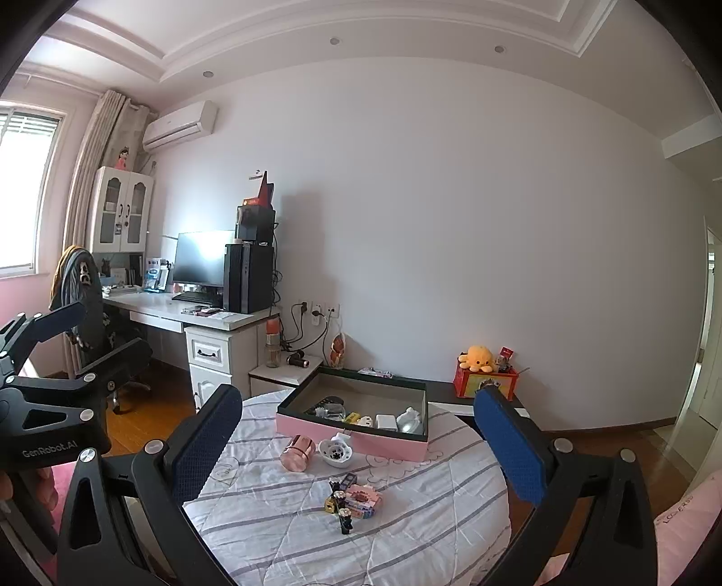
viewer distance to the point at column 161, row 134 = 61.7 inches.
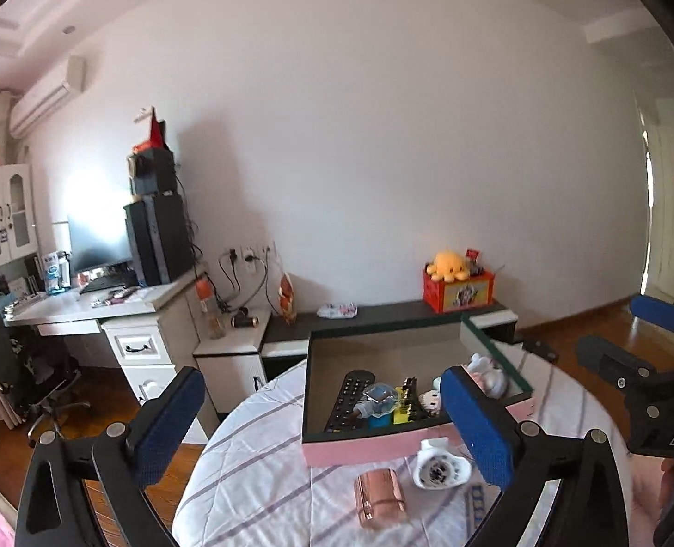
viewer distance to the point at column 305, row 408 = 11.9 inches.
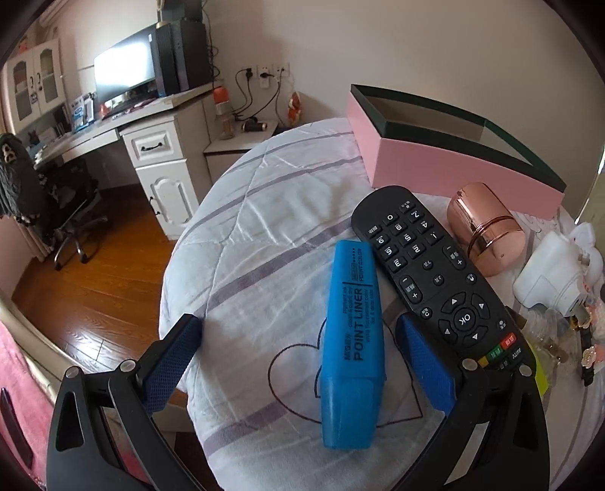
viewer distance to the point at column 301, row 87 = 39.8 inches.
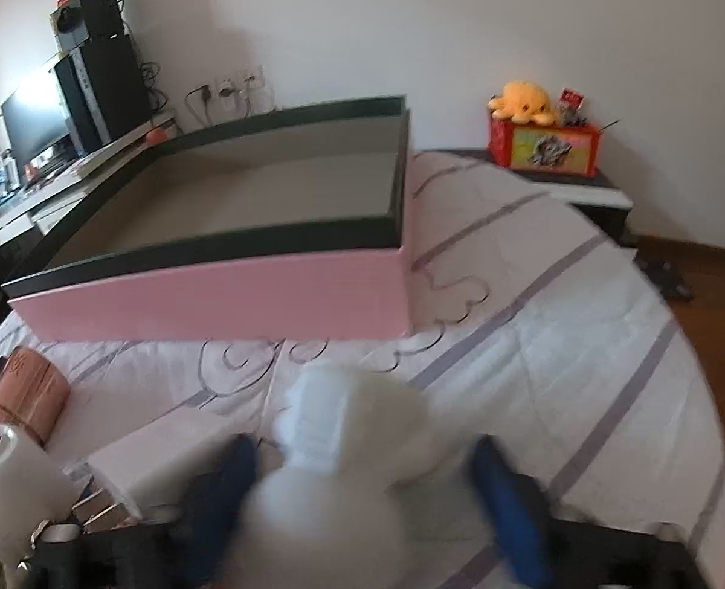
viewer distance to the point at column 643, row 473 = 3.6 inches.
